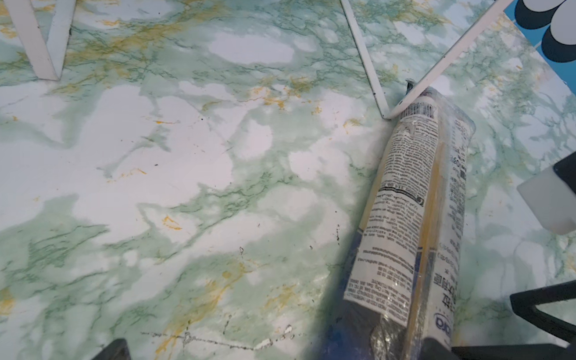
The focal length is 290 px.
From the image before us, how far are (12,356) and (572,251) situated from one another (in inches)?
17.98

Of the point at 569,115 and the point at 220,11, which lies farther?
the point at 569,115

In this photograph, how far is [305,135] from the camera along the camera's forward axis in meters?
0.253

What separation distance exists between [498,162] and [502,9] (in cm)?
18.3

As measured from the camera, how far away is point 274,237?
0.658 feet

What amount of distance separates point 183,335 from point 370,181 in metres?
0.181

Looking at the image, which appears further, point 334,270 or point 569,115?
point 569,115

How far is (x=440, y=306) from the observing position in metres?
0.186

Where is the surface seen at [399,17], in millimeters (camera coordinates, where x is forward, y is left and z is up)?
(414, -151, 207)

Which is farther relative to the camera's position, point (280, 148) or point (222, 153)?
point (280, 148)

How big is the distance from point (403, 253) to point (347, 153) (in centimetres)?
9.7

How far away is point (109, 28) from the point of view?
8.90 inches

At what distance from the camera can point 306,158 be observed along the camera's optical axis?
0.796ft

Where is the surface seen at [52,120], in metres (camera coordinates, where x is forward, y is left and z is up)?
(0.179, 0.149, 0.035)

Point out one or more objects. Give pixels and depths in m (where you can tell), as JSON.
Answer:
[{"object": "clear navy-ended spaghetti bag", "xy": [413, 222]}, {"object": "green marbled worktop", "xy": [130, 177], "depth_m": 0.182}]

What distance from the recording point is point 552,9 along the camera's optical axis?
0.565m

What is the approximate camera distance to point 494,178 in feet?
1.065

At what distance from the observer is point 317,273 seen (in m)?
0.201
